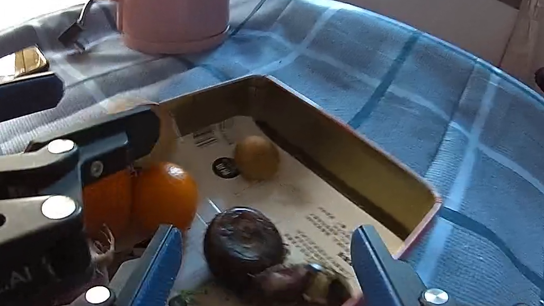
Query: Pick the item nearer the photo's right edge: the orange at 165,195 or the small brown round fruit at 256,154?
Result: the small brown round fruit
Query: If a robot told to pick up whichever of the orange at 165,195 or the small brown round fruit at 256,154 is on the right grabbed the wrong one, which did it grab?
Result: the orange
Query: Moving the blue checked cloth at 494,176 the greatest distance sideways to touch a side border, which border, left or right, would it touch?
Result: left
